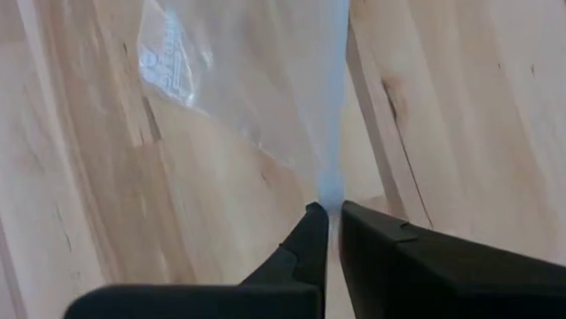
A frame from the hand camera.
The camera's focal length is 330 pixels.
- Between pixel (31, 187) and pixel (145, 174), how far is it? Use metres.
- Somewhere around 0.069 m.
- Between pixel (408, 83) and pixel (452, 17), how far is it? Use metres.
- Somewhere around 0.046 m.
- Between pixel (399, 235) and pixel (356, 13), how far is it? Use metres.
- Somewhere around 0.158 m.
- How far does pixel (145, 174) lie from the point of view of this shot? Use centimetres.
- Approximately 19.5 cm.
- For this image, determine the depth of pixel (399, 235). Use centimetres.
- Close to 6.8 cm.
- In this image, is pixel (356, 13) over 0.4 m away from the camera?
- No
